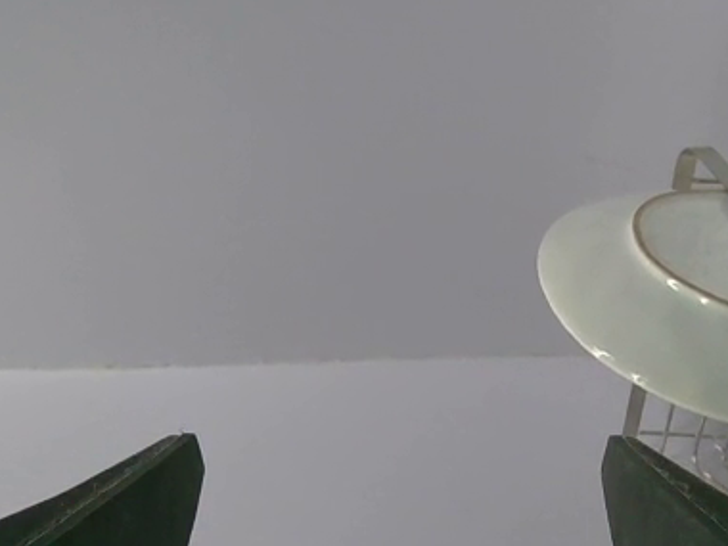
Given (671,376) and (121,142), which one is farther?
(121,142)

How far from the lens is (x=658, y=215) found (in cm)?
39.0

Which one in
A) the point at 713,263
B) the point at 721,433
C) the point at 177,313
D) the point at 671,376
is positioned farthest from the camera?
the point at 177,313

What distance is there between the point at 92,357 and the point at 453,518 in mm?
380

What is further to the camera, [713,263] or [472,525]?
[472,525]

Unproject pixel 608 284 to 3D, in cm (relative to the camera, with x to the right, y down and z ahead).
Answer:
(11.7, 0.5, 35.3)

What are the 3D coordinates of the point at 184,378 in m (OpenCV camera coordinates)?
(-0.171, 0.102, 0.730)

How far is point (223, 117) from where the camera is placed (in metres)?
0.616

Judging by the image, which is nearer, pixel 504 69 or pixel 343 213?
pixel 504 69

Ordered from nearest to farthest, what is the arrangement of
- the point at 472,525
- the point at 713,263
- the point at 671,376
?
1. the point at 671,376
2. the point at 713,263
3. the point at 472,525

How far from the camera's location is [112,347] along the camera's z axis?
2.397 ft

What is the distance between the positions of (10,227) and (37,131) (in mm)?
93

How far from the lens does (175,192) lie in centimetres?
64.9

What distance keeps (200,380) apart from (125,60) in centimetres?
29.3

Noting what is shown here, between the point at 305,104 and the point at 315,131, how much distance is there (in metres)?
0.023

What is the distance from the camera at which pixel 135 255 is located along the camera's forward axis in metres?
0.678

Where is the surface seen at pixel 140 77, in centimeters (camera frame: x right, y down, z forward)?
(-16.6, -14.5, 59.9)

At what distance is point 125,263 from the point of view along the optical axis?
0.683 metres

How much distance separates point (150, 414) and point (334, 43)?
36.0 cm

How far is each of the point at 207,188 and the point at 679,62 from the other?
39.8 centimetres

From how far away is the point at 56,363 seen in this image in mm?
739

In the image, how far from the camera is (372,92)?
609 millimetres

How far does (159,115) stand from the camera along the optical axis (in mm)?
614
